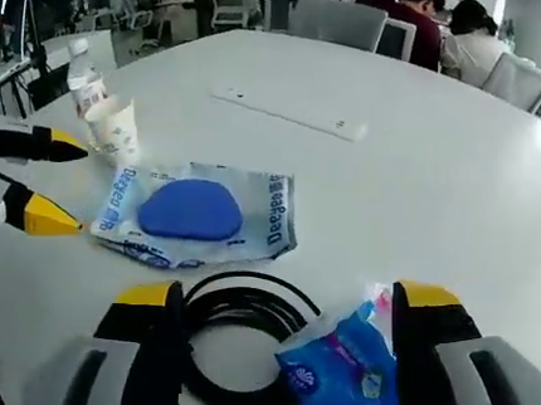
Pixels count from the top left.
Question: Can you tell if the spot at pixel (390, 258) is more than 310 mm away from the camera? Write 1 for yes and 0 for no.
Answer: 0

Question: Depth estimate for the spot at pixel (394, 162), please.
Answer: 353 mm

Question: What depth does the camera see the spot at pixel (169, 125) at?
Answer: 417 mm

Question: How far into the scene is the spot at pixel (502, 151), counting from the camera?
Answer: 387 mm

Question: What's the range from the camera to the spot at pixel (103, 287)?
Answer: 214 mm

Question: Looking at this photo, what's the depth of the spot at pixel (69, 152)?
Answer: 212 mm

